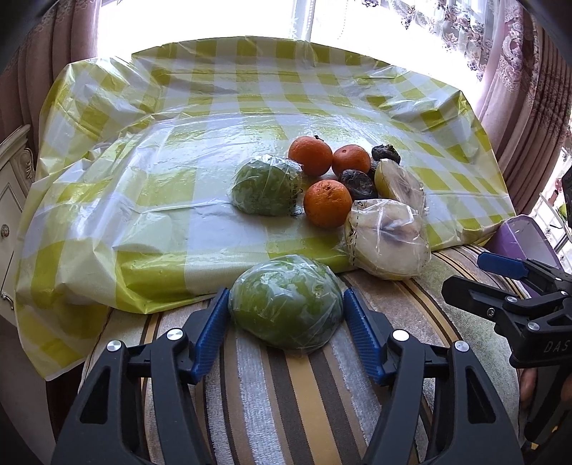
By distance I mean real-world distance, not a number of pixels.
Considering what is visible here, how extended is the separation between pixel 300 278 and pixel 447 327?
0.097 metres

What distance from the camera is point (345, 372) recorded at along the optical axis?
8.9 centimetres

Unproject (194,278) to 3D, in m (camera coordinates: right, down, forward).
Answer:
(-0.060, 0.027, 0.132)

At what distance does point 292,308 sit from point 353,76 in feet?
2.283

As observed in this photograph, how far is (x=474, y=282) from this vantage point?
92mm

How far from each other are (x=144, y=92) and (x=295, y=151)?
427 millimetres

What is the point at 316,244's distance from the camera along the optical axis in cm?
16.3

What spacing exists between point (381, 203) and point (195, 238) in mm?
140

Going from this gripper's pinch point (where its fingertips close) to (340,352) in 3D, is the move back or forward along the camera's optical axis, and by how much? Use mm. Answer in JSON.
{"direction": "back", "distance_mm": 34}

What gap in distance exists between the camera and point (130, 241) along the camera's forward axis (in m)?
0.136

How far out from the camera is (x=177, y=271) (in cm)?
13.2

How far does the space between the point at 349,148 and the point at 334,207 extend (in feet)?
0.297

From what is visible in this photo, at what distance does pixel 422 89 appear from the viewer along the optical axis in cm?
42.8

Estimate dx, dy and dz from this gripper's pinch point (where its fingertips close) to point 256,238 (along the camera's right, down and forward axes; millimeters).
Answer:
(-22, -34, 30)

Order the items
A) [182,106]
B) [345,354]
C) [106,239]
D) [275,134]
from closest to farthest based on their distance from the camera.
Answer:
[345,354], [106,239], [275,134], [182,106]

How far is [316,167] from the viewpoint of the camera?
199 mm

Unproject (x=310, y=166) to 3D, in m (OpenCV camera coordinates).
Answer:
(0.021, -0.066, 0.197)

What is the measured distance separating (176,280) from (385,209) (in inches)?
6.00

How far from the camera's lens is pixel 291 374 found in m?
0.091

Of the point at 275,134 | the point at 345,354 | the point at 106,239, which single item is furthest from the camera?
the point at 275,134

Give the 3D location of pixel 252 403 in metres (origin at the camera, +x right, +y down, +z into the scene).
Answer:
(-0.016, 0.076, 0.079)

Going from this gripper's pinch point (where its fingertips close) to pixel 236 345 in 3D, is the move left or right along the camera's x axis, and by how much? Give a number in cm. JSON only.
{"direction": "left", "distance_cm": 2.6}

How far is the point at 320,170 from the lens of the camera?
0.203m

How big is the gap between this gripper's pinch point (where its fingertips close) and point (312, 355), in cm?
4.3

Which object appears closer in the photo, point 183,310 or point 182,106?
point 183,310

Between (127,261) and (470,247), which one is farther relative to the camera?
(470,247)
